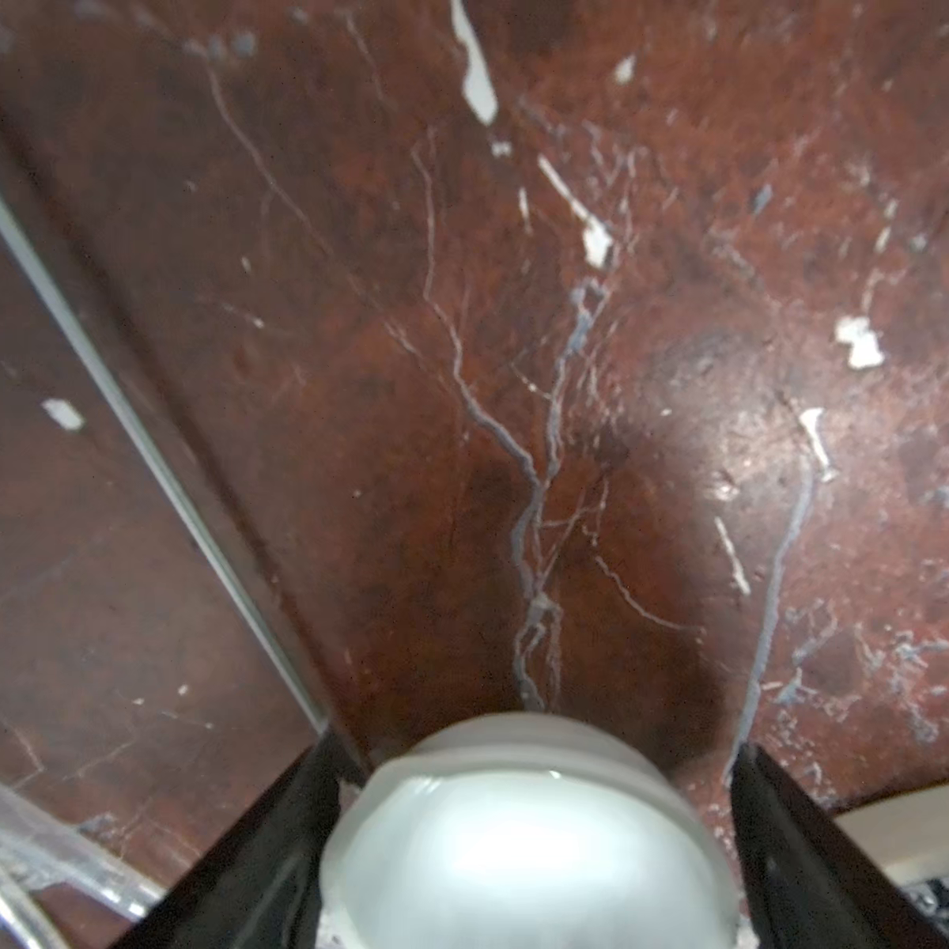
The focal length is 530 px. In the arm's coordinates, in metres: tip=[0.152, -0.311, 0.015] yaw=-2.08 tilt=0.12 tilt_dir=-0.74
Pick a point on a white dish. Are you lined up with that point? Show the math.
White dish: pixel (525, 847)
Where the gripper would land: (529, 780)
Gap right in the picture ≈ -0.001 m
Gap up in the picture ≈ 0.004 m
Picture right, in the arm's axes = (cos(yaw), sin(yaw)) = (cos(-2.08), sin(-2.08)) = (-0.487, -0.873)
Picture up, in the arm's axes = (-sin(yaw), cos(yaw)) = (0.873, -0.487)
Move = gap right × picture right + gap up × picture up = -0.001 × (-0.487, -0.873) + 0.004 × (0.873, -0.487) = (0.004, -0.001) m
Goal = tip + move = (0.152, -0.311) + (0.004, -0.001) = (0.156, -0.312) m
Distance to move = √(0.004² + (-0.001)²) = 0.004 m
Lined up (within 0.02 m)? 0.004 < 0.02, so yes
